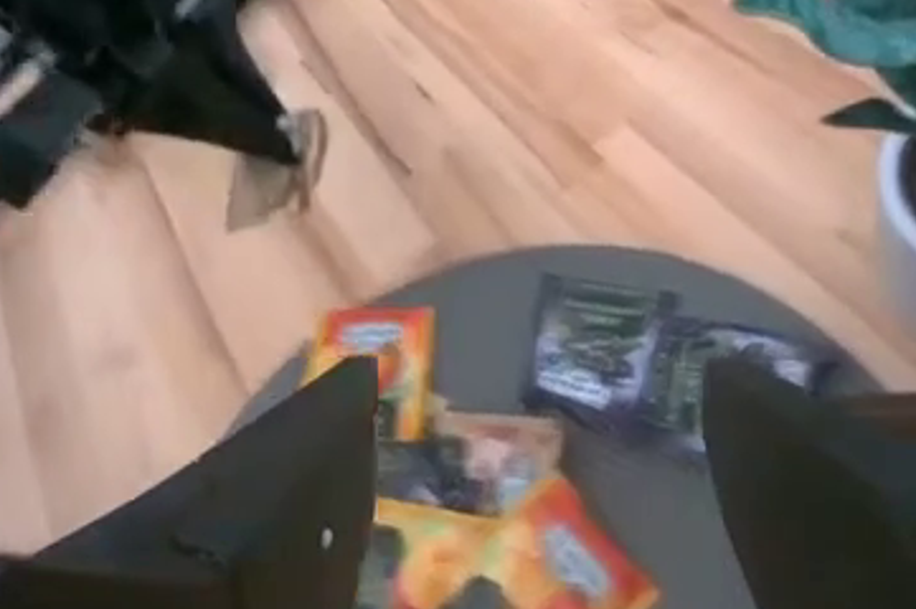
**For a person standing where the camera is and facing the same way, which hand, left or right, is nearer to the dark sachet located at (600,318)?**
Right.

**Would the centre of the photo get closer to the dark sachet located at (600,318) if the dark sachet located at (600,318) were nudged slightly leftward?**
Yes.

